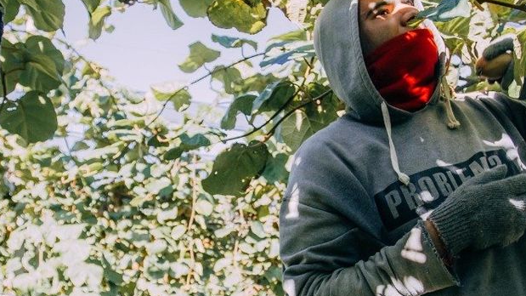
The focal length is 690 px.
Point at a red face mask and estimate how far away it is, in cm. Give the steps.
Position in the image: (405, 68)
Edge pixels: (395, 105), (416, 29)
Size in pixels = √((416 - 395)² + (105 - 29)²) = 79 px
Actual size ≈ 12.9 cm
Distance = focal length × actual size / size in pixels = 690 × 12.9 / 79 = 112.7 cm
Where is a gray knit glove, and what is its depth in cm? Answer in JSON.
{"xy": [487, 211], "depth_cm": 97.5}
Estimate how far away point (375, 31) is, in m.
1.103
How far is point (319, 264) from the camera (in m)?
1.056
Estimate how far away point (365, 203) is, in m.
1.090
